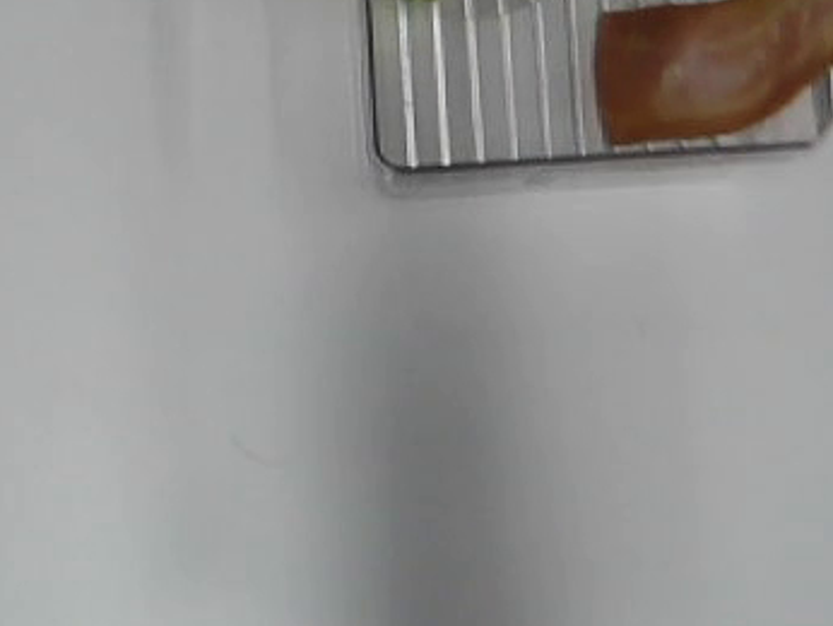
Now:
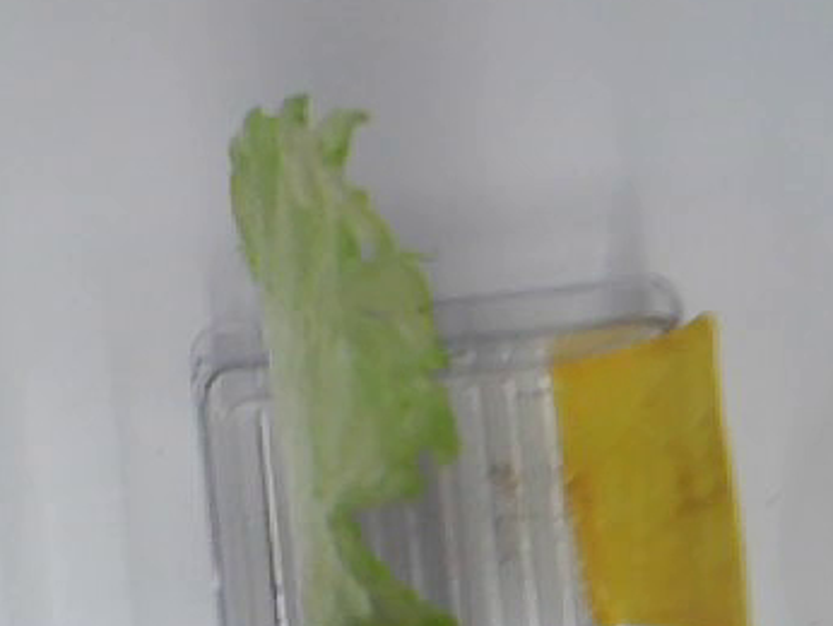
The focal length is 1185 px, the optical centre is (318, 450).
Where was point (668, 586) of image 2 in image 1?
out of view
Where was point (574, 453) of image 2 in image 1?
out of view
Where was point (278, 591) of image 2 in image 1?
out of view
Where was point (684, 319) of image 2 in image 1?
out of view
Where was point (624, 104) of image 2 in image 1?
out of view
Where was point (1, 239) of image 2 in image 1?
out of view
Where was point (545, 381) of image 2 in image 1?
out of view
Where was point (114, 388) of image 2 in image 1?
out of view
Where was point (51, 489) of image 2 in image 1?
out of view
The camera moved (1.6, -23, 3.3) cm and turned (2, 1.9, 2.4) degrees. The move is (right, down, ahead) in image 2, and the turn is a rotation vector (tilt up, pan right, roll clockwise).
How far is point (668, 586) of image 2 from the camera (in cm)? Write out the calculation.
In image 1: out of view, so can't triangulate
Depth by eye ≈ 33.0 cm
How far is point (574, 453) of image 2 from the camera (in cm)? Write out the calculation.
In image 1: out of view, so can't triangulate
Depth by eye ≈ 36.2 cm
